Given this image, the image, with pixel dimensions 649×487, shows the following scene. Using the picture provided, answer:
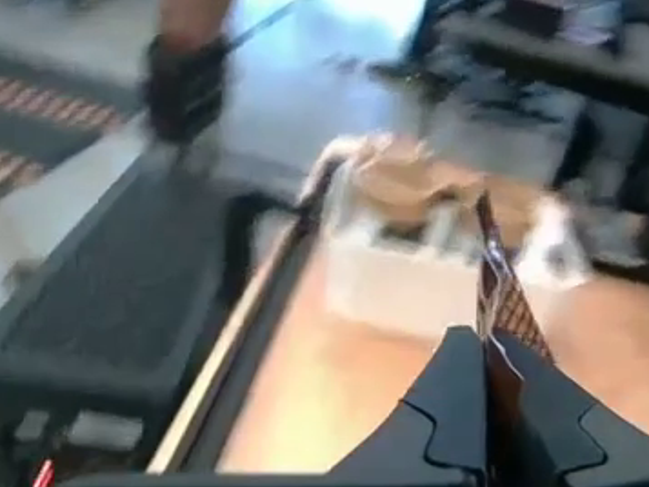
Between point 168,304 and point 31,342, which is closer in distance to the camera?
point 31,342

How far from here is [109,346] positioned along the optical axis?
770 mm

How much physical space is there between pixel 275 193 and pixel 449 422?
1.521ft

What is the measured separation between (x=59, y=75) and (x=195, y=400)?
2767 millimetres

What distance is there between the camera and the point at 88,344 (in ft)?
2.51

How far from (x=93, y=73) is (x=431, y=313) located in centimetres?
279.5

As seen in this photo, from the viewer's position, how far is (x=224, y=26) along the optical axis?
242.3cm

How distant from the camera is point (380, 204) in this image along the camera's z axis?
15.93 inches

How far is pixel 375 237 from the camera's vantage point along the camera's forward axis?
41.5cm

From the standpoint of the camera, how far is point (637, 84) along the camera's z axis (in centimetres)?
79.1

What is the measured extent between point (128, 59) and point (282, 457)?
10.065 ft

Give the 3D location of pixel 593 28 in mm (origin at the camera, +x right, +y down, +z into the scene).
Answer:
(415, -335, 861)

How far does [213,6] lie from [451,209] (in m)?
2.08

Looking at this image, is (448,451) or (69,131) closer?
(448,451)

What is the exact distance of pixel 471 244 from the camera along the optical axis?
0.41 metres

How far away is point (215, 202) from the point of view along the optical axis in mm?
1093

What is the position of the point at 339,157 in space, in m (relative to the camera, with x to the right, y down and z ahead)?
(0.018, -0.093, 0.649)

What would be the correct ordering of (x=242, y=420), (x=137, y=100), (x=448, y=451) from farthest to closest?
(x=137, y=100) > (x=242, y=420) > (x=448, y=451)

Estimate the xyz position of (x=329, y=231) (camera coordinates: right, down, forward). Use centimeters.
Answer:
(0.6, -0.8, 42.0)

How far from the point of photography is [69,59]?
9.712 feet

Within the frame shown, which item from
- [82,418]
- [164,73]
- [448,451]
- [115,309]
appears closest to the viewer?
[448,451]

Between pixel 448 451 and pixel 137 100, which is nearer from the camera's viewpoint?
pixel 448 451

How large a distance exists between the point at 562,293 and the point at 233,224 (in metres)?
0.29
